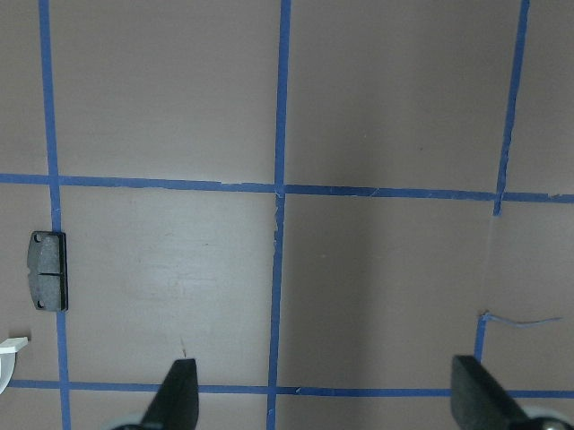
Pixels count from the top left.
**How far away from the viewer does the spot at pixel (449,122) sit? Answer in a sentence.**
It's about 0.445 meters away.

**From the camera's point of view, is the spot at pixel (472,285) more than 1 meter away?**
no

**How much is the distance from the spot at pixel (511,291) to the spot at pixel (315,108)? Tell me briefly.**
roughly 0.308 meters

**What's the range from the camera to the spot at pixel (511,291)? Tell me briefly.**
Approximately 0.480 meters.

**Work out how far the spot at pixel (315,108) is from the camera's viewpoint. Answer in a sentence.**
It's about 0.438 meters away.

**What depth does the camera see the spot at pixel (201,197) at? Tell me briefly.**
Around 0.450 meters.

